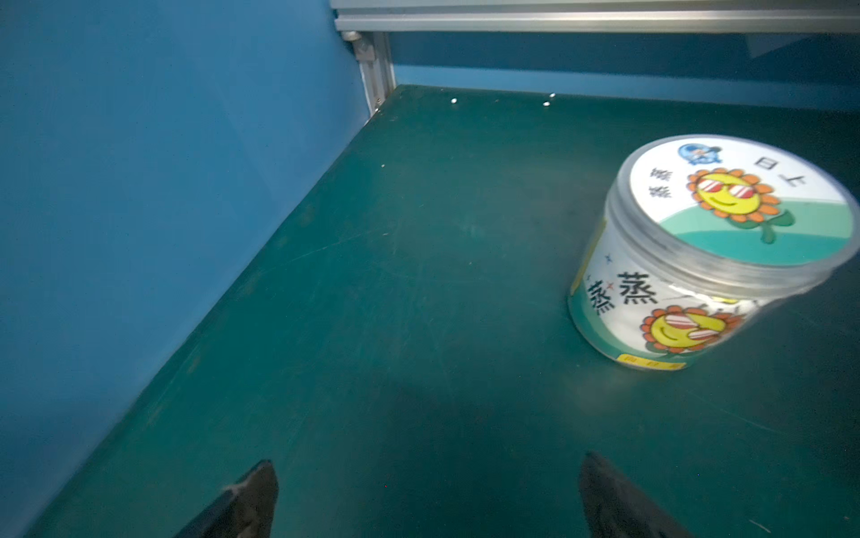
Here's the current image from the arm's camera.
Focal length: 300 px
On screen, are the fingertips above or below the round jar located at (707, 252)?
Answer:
The fingertips appear below the round jar located at (707, 252) in the frame.
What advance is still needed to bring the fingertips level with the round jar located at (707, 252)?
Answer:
4.0 centimetres more.
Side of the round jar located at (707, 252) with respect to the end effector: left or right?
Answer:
Right!
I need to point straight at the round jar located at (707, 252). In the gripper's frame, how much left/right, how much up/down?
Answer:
It's 10.2 centimetres right and 5.1 centimetres up in the gripper's frame.
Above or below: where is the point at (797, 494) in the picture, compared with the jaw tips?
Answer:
In the picture, the point at (797, 494) is below the jaw tips.
